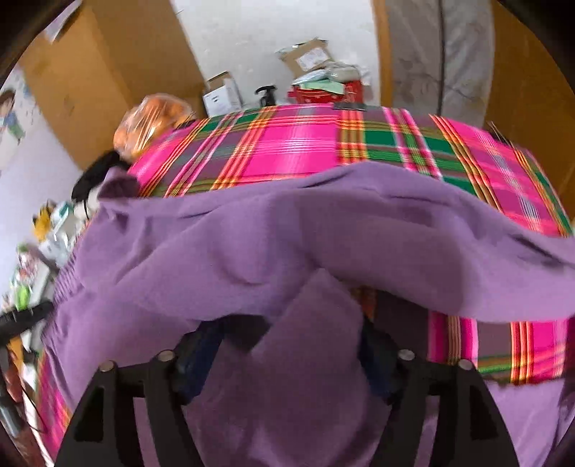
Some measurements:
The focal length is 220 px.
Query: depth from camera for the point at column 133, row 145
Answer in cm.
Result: 49.8 cm
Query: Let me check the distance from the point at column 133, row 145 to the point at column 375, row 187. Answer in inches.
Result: 27.3 in
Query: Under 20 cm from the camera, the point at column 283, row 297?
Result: yes
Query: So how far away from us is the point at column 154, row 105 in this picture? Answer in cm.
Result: 44.9 cm
